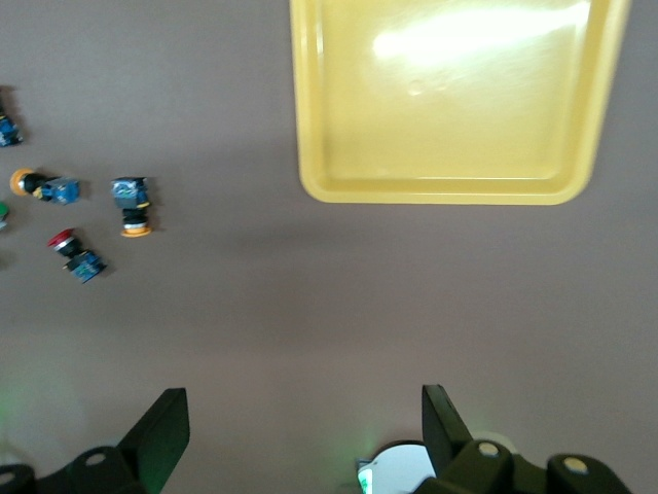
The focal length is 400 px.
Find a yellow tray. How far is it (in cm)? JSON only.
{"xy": [452, 93], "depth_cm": 45.4}
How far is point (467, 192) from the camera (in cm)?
47.2
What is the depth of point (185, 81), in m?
0.491
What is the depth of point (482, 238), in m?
0.514
